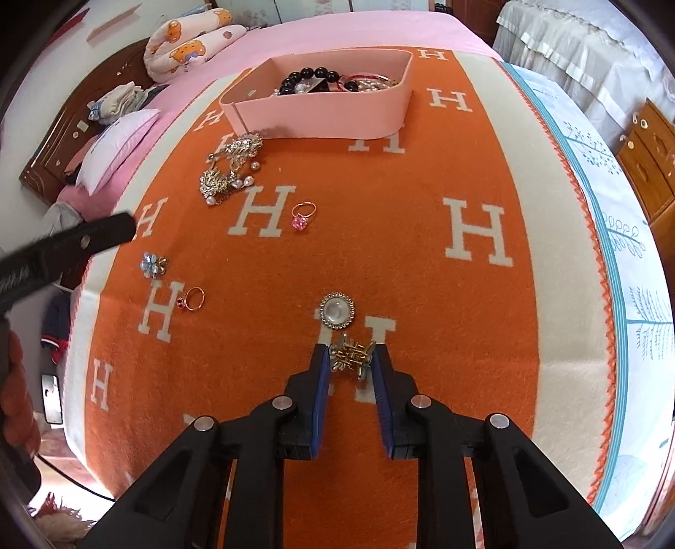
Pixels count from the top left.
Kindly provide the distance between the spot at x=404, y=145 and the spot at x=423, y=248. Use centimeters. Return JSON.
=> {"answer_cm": 11.0}
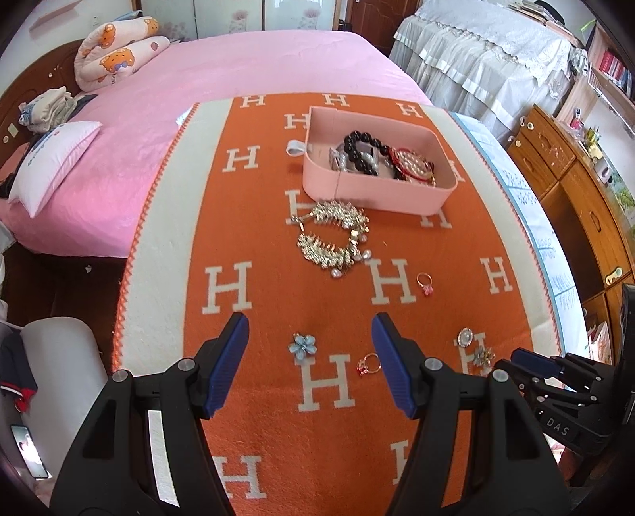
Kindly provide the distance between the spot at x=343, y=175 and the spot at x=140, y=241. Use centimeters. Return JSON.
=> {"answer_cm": 25.4}
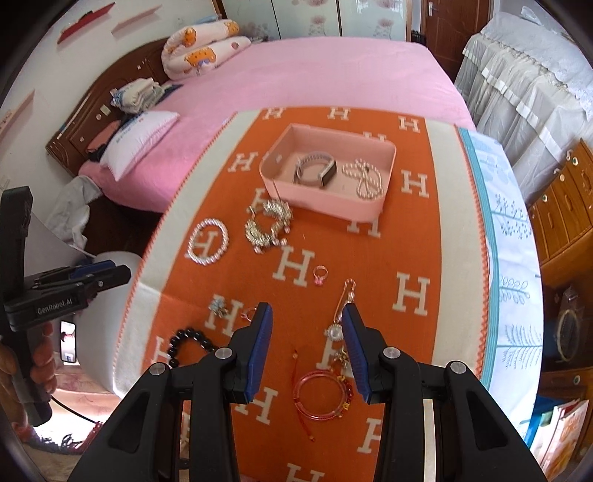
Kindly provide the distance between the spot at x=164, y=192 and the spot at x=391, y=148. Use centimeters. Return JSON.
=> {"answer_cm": 89.2}
